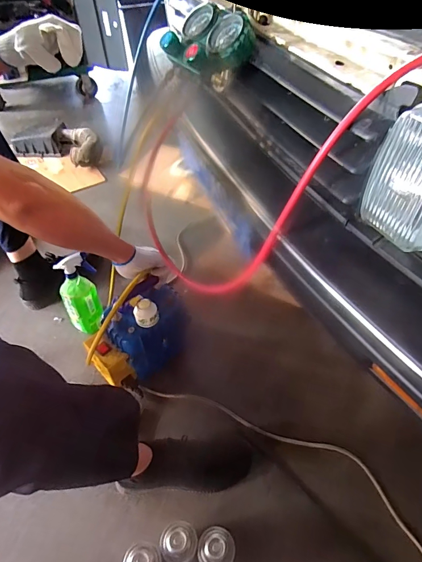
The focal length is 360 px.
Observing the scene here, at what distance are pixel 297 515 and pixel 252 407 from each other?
0.394m

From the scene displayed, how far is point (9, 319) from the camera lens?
131.1 cm

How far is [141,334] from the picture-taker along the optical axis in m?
0.913

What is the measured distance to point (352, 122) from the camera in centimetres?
45.6

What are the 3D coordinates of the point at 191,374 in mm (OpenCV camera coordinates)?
(-61, 295, 1142)

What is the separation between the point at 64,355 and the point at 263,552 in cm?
75.6

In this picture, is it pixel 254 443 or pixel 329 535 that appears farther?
pixel 254 443

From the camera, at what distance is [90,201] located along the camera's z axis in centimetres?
164.2

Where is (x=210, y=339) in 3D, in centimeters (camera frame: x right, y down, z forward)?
(-0.2, 18.5, 114.4)

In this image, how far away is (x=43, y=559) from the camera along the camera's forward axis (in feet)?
2.579

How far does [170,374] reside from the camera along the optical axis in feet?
3.691

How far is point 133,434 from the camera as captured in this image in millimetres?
672

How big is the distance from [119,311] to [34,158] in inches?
62.84

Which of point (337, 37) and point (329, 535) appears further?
point (329, 535)

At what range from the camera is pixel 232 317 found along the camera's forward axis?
45.05 inches

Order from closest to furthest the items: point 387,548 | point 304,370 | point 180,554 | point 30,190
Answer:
point 30,190
point 180,554
point 387,548
point 304,370

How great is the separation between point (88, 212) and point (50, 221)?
8.0 cm

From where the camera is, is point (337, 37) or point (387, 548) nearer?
point (337, 37)

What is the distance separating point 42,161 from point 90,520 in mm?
1815

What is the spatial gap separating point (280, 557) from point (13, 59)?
3.778 feet

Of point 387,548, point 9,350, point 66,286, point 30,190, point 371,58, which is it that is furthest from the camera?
point 66,286

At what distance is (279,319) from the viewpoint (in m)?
1.153

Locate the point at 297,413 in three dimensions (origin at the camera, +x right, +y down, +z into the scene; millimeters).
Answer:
(272, 418, 1152)
